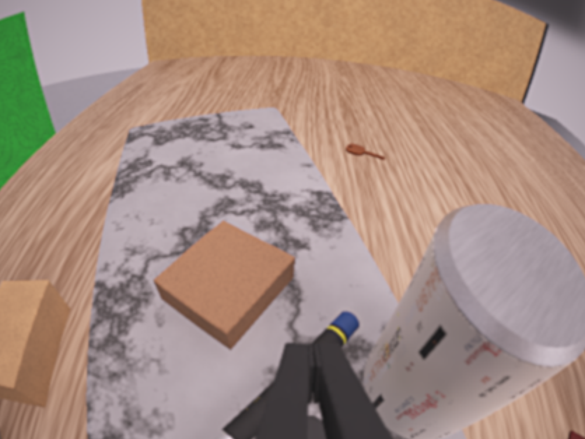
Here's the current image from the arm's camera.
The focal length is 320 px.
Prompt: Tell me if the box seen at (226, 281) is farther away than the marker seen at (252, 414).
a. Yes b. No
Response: a. Yes

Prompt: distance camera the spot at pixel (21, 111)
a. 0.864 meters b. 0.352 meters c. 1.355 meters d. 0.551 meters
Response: c. 1.355 meters

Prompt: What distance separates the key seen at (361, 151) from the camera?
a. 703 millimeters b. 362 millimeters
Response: b. 362 millimeters

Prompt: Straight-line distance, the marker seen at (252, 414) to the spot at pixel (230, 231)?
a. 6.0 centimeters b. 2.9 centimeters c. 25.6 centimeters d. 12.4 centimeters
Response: d. 12.4 centimeters

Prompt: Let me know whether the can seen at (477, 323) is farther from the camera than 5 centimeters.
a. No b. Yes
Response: b. Yes

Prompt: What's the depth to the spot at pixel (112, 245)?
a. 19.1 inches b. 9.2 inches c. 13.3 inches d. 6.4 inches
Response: b. 9.2 inches

